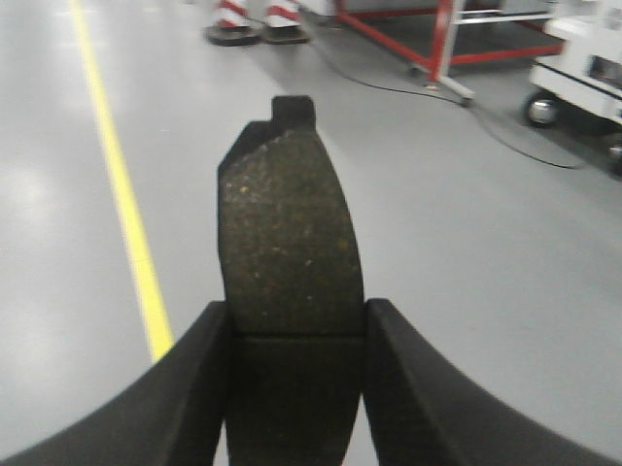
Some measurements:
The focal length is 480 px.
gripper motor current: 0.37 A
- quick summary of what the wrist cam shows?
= A dark curved object sits between two dark gripper fingers above a grey floor with a yellow line, with wheeled equipment and red-and-white striped items in the background.
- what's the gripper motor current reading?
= The gripper motor current is 0.37 A.
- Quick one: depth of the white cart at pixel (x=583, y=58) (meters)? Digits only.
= 2.21
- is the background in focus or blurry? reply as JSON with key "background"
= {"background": "blurry"}
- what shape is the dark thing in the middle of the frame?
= It's long and gently curved, with a short blunt stub at the top.
